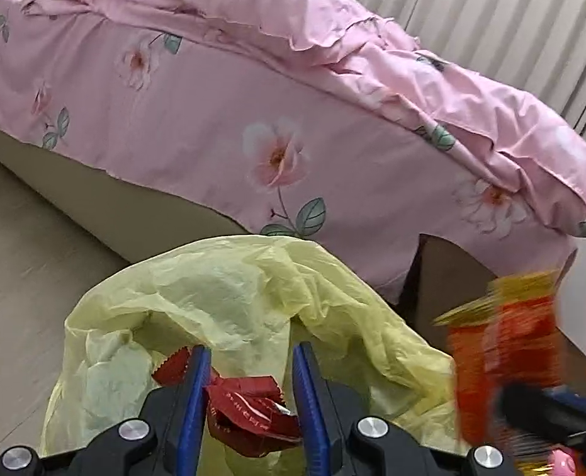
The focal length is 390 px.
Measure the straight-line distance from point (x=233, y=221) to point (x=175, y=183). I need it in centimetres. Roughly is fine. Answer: About 13 cm.
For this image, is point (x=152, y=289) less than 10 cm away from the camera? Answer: No.
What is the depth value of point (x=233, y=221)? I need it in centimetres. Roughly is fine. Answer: About 65 cm.
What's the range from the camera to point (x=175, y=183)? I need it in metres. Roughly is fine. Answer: About 0.66 m.
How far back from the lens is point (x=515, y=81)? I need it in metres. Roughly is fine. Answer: About 1.79 m.
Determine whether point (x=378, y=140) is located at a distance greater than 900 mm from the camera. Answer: No.
